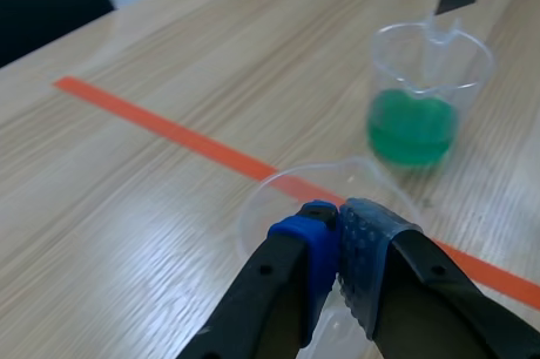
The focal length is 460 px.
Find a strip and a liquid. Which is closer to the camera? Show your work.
Strip: at (526, 292), depth ≈ 31.7 cm
Liquid: at (411, 129), depth ≈ 35.6 cm
Depths: 31.7 < 35.6
Answer: strip
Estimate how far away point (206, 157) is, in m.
0.391
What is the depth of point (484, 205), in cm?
36.8
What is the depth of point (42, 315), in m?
0.288
